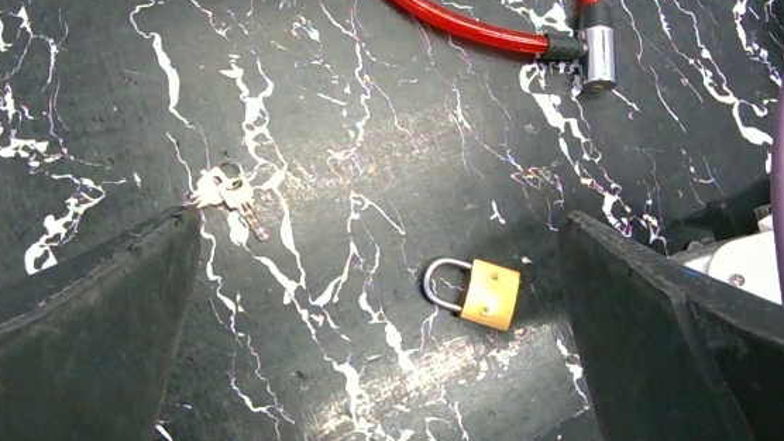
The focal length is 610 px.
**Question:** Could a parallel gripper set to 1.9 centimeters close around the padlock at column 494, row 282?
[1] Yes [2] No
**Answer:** [2] No

